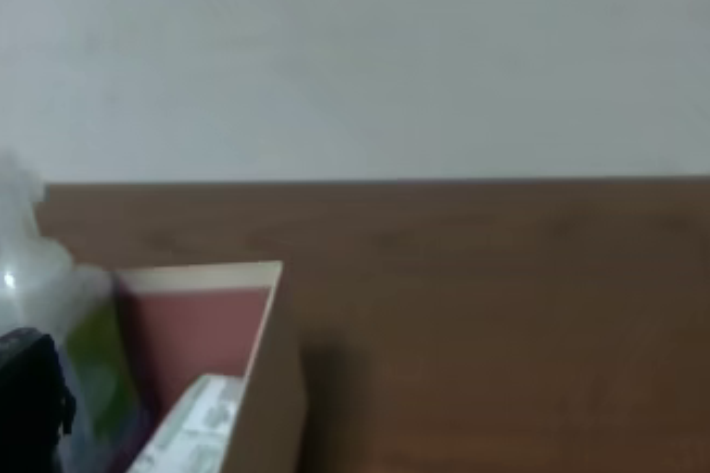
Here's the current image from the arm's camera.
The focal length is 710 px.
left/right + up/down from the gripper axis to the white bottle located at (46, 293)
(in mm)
left 151, then down 117

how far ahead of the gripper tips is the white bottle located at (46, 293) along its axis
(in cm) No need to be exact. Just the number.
18

